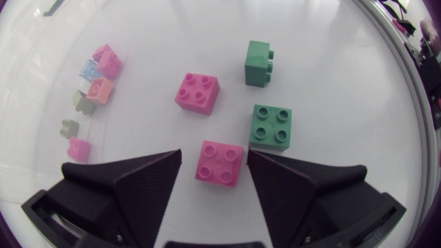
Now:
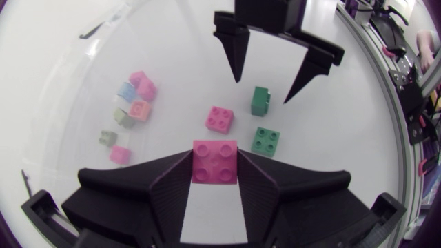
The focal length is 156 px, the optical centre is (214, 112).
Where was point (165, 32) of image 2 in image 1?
[141, 5]
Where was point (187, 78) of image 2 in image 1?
[159, 46]
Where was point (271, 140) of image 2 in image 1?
[281, 124]
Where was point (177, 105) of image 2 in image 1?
[143, 79]
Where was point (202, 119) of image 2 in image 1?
[172, 94]
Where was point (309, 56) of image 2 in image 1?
moved
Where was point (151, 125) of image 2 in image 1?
[112, 109]
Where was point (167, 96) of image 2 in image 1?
[133, 70]
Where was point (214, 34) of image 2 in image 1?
out of view
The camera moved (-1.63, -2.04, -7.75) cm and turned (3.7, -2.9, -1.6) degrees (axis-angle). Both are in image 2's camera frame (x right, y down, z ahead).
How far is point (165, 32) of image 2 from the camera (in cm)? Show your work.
Same point in image 1: (141, 5)
Lens distortion: too large to triangulate
Depth ≈ 40.2 cm
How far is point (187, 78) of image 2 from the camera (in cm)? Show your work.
Same point in image 1: (159, 46)
Lens distortion: too large to triangulate
Depth ≈ 29.3 cm
